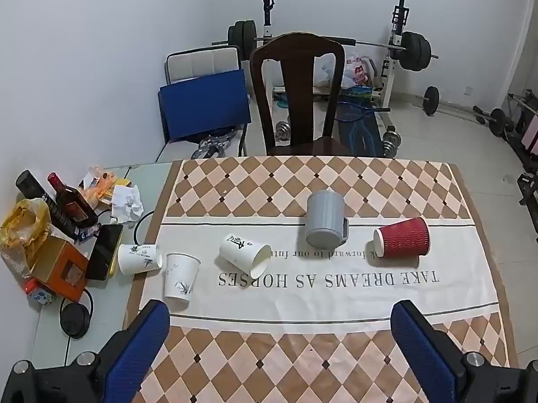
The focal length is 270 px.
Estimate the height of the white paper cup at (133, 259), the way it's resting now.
roughly 6.9 cm
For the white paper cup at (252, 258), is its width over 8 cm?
no
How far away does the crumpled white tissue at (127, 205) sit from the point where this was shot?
roughly 65.3 cm
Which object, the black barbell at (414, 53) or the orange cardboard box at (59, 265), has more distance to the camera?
the black barbell
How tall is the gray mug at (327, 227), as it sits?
roughly 7.7 cm
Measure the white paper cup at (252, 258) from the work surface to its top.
roughly 6.9 cm
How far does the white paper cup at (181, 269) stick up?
roughly 6.8 cm
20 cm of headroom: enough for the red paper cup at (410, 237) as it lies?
yes
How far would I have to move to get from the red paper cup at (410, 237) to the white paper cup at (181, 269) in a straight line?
roughly 45.8 cm
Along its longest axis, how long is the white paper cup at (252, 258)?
roughly 10.6 cm
